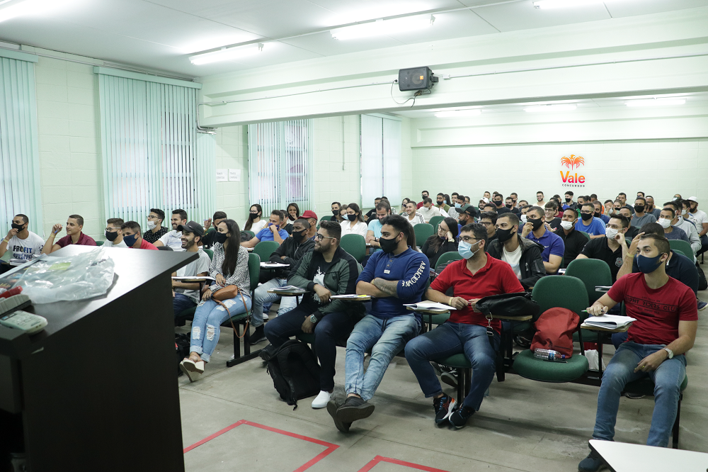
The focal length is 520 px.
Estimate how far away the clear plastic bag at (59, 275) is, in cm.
157.8
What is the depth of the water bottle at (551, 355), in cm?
335.2
